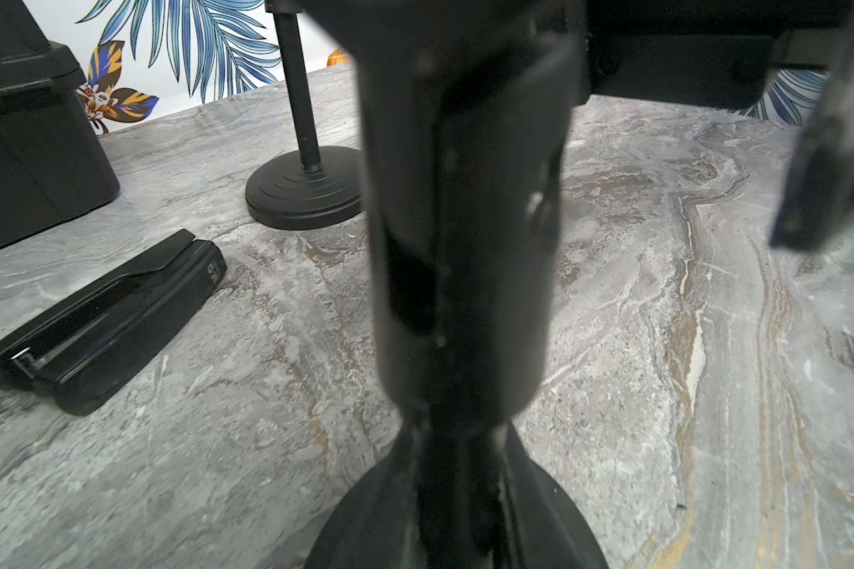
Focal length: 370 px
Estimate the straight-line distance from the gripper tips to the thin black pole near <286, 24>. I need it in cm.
roughly 28.4 centimetres
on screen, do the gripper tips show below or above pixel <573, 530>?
above
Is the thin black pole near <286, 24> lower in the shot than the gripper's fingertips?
no
